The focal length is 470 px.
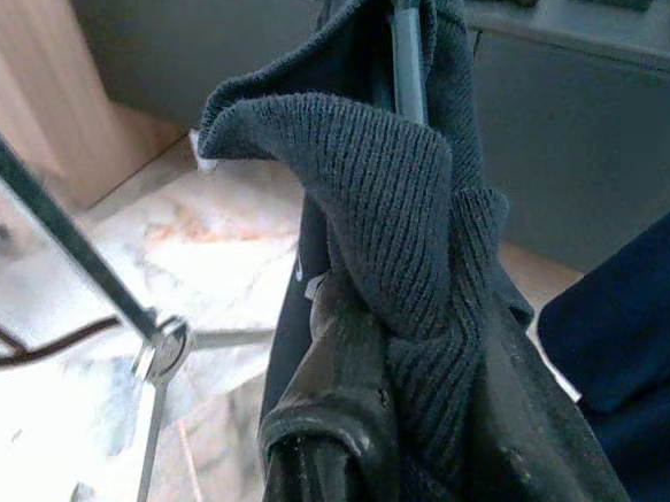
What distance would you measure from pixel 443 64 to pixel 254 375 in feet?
2.649

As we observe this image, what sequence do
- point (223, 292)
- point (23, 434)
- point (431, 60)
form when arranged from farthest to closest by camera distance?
point (223, 292) → point (23, 434) → point (431, 60)

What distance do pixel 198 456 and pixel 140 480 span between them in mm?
192

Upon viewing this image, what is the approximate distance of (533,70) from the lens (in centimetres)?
54.5

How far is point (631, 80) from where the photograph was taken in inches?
19.95

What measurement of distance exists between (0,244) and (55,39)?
483 mm

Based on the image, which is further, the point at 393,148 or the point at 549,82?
the point at 549,82

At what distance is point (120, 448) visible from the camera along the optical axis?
0.750 meters

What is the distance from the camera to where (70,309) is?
913 mm

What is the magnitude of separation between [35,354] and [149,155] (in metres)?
0.634

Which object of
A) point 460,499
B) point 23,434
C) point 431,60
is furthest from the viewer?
point 23,434

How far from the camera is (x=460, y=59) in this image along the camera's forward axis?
0.097 metres

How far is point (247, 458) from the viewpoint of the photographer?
29.35 inches

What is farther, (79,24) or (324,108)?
(79,24)

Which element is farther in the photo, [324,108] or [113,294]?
[113,294]

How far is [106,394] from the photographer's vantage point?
0.808 meters

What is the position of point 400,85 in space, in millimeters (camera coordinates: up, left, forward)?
(29, -11, 80)

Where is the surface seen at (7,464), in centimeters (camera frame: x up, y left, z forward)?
(-34.4, 52.7, 73.2)

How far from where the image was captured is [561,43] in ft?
1.678

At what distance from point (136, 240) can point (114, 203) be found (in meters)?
0.150

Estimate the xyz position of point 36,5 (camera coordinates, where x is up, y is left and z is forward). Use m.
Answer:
(0.428, 0.520, 0.788)

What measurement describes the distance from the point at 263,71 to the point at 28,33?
37.73 inches

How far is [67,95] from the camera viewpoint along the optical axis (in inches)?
35.52
